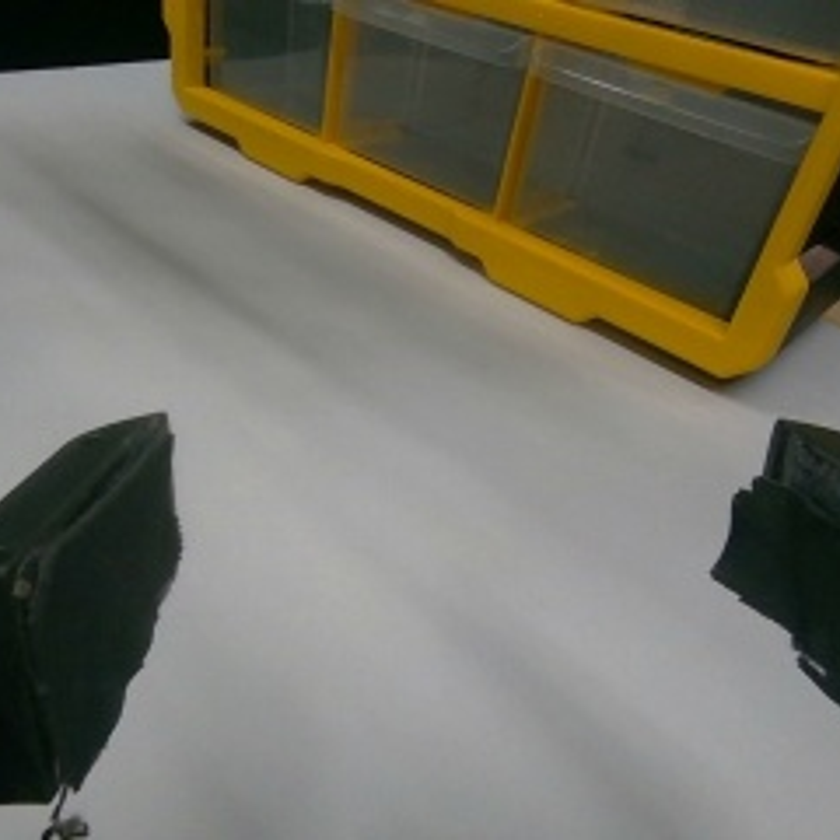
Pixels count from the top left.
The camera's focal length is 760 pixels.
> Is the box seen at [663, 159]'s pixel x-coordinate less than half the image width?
No.
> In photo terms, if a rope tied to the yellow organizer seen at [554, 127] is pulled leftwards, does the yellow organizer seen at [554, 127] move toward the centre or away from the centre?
Toward the centre.
